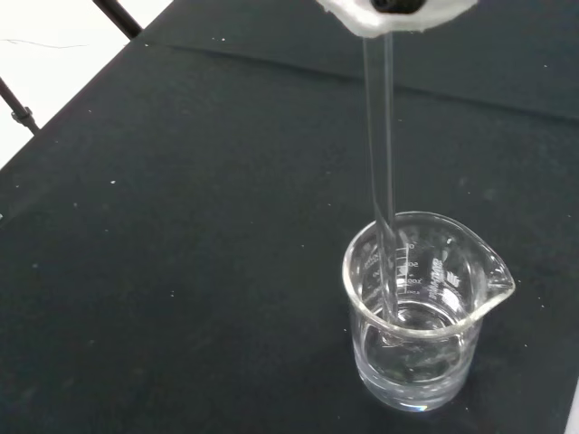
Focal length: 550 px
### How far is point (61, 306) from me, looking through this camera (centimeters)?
~38.5 cm.

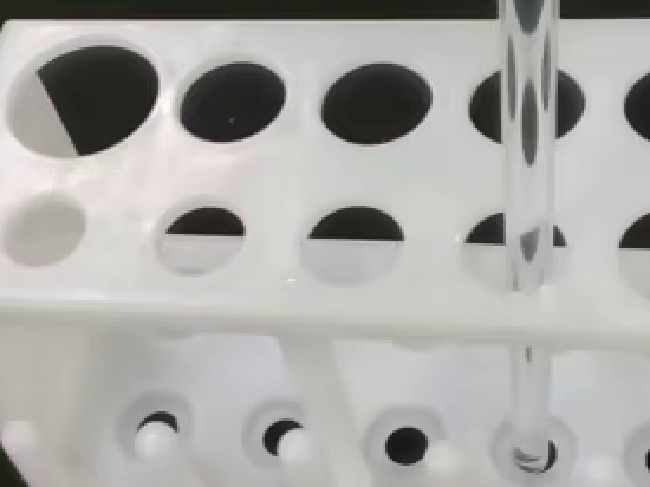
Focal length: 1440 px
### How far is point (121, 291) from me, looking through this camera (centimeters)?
~26.0 cm.

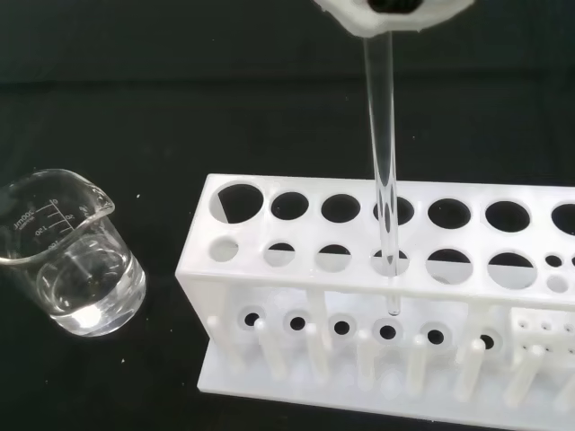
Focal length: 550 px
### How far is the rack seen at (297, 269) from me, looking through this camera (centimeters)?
~28.0 cm.

